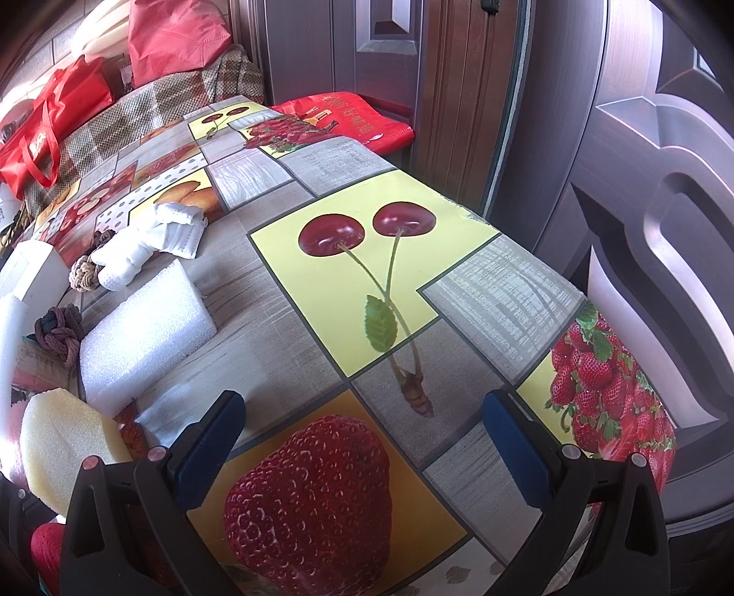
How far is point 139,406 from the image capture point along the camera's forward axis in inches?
4.18

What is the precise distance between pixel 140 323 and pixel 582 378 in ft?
0.734

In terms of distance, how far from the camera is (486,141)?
0.784 feet

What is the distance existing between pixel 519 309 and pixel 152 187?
0.365 m

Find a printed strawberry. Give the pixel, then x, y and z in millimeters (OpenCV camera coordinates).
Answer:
(312,500), at (-19, 72, 89)

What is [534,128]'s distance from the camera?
0.869 ft

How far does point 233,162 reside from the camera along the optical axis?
0.777 feet

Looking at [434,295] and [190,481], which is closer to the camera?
[190,481]

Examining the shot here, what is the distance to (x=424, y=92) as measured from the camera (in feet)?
0.842

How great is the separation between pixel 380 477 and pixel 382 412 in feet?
0.087

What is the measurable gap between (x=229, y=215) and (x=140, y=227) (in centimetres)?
7.0

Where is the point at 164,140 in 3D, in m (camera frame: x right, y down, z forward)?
(-0.336, -0.287, 0.323)

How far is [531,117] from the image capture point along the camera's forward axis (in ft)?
0.845

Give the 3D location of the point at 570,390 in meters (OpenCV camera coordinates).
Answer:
(0.098, 0.037, 0.104)

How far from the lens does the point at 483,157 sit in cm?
25.5

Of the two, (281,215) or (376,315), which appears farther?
(281,215)

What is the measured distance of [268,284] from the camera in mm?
147

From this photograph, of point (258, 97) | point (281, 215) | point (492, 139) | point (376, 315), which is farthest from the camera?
point (258, 97)
